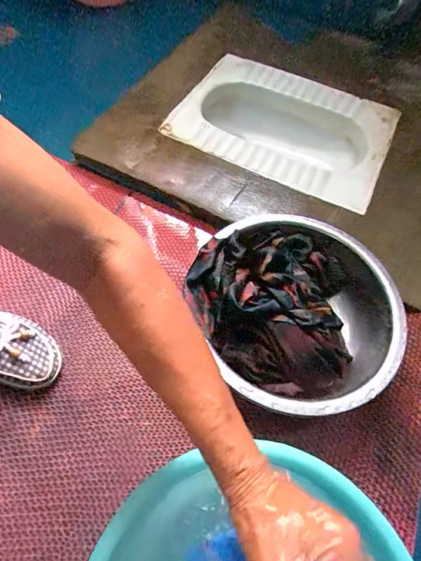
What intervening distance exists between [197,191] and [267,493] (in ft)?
1.859

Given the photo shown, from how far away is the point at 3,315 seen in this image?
51.0cm

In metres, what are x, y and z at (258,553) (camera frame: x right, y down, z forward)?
(0.032, 0.180, 0.221)

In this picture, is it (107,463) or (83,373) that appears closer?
(107,463)

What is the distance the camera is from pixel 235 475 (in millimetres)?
248

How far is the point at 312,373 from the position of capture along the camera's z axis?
18.41 inches

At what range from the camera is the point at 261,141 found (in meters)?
0.909

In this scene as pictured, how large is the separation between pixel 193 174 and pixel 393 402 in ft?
1.822

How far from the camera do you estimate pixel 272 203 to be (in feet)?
2.250

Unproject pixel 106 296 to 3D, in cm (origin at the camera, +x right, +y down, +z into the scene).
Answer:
(-8.3, 1.2, 26.7)

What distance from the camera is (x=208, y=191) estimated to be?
695 mm

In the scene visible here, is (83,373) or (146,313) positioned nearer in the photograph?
(146,313)

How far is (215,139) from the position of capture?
80.5 centimetres

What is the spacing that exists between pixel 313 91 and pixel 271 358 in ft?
2.331

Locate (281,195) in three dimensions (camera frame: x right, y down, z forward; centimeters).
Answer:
(14.5, -17.4, 68.9)

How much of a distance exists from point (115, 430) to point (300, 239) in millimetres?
422

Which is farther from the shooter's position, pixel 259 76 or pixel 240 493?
pixel 259 76

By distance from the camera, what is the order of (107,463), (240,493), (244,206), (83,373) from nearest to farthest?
1. (240,493)
2. (107,463)
3. (83,373)
4. (244,206)

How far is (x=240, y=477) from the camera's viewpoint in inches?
9.72

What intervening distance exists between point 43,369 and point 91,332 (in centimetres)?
9.3

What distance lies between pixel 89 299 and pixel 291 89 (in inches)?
32.26

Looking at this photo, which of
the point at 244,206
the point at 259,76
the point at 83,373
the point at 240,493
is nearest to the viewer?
the point at 240,493

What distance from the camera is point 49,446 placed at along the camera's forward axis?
473mm
